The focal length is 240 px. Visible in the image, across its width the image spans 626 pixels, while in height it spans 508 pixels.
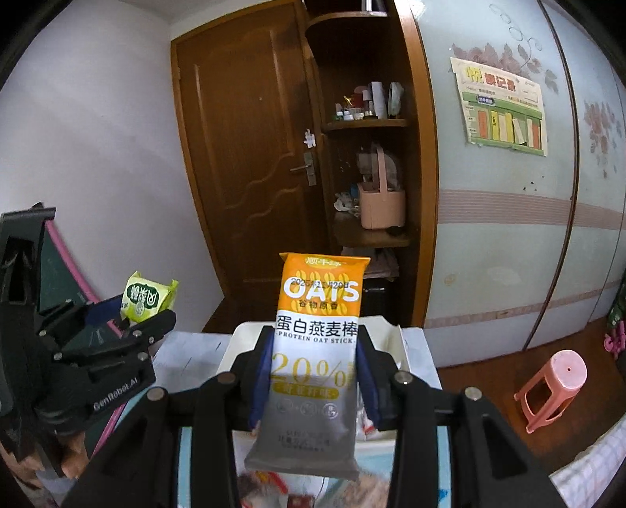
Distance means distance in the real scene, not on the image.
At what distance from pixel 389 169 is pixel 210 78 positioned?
1220mm

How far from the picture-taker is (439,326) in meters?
0.897

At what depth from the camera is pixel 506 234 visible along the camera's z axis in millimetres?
679

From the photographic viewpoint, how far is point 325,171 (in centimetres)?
127.9

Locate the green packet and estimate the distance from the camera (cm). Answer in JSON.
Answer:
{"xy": [145, 297], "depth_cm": 15.9}

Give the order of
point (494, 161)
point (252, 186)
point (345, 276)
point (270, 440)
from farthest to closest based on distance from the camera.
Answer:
point (252, 186) > point (494, 161) > point (345, 276) > point (270, 440)

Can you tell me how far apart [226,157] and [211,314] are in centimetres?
107.3

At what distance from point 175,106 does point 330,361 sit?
171.5 cm

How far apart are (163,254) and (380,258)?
1165 millimetres

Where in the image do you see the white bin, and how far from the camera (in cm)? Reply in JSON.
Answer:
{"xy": [242, 340], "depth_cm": 44.5}

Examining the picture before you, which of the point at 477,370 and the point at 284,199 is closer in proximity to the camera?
the point at 477,370

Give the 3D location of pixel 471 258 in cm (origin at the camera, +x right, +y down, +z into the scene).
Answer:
(57.7, 0.8, 74.6)

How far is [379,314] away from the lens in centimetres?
116.9

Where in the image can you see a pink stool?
(553,388)

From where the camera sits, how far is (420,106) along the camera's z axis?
542 millimetres

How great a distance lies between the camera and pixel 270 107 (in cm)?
116.4

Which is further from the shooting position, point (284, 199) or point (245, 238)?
point (245, 238)

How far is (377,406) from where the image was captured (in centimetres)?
6.5

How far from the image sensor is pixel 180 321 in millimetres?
1248

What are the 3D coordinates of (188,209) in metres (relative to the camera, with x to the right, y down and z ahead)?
(-0.799, -0.299, 1.396)
